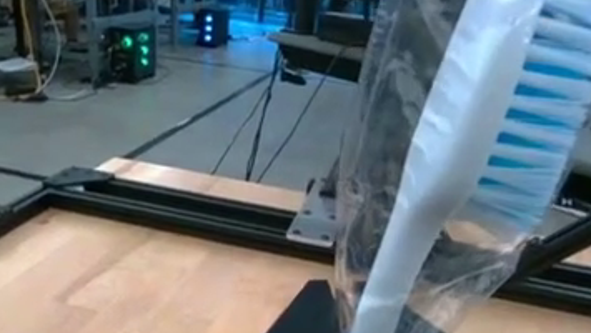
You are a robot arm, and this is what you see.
How far does the wrapped toothbrush located at (486, 152) lie from the point of view of this shot? Use centimetres. A rough figure will do. Number only.
Answer:
7
how far away is the spot at (581, 292) from the spot at (495, 115)
Use centimetres. A rough figure will do. Number only.
Answer:
52
Which one is closer up, the spot at (576, 97) or the spot at (508, 330)?
Answer:
spot at (576, 97)
Estimate, in the real 3D scene, the distance from the spot at (12, 19) to the wrapped toothbrush located at (486, 152). Use centimetres. A rough figure will do. Number only.
Answer:
476
I'd like to know which is nearer the camera: the spot at (581, 292) or the spot at (12, 19).
Answer:
spot at (581, 292)
Need depth of the spot at (215, 122) from the camera. Use centimetres. A rough figure will do. Number only.
Answer:
371
What distance separates the spot at (495, 115) from the camera? Use centimetres. A rough figure will do. Number only.
Answer:
7
Estimate the camera's range to the spot at (523, 104). Use centimetres. A rough figure will do. Number only.
Answer:
7
